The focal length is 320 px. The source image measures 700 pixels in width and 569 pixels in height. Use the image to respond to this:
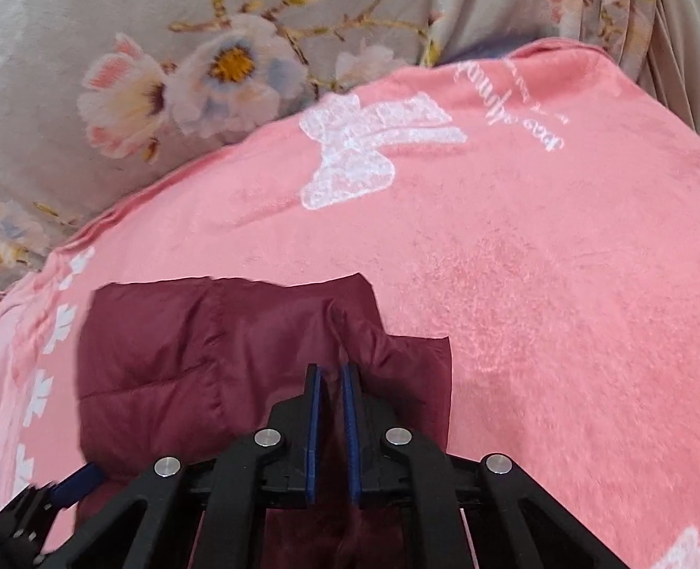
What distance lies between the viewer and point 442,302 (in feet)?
0.72

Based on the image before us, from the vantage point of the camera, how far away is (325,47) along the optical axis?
412mm

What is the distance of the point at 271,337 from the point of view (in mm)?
129

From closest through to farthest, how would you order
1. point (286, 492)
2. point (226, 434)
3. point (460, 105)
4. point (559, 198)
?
point (286, 492), point (226, 434), point (559, 198), point (460, 105)

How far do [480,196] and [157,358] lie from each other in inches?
10.81

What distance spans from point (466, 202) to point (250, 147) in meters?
0.37

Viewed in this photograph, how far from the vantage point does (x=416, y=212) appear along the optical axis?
28.0 centimetres

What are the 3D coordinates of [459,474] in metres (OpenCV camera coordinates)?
(0.028, 0.046, 0.067)

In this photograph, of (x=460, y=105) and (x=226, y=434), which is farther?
(x=460, y=105)

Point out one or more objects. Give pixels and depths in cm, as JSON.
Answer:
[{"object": "pink blanket", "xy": [565, 309], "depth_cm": 18.1}, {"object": "jacket", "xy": [205, 361], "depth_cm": 13.6}, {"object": "grey floral sheet", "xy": [173, 74], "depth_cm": 34.4}]

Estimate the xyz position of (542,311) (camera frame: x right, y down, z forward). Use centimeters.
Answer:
(12.8, 1.7, 18.7)

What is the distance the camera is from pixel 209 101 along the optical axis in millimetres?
412

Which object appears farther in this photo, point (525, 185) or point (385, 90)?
point (385, 90)

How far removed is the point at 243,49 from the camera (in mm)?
367

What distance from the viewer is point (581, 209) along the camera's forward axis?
0.733ft

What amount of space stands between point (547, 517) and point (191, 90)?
55.3cm

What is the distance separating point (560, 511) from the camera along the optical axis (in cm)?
4.5

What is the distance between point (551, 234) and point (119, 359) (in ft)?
1.01
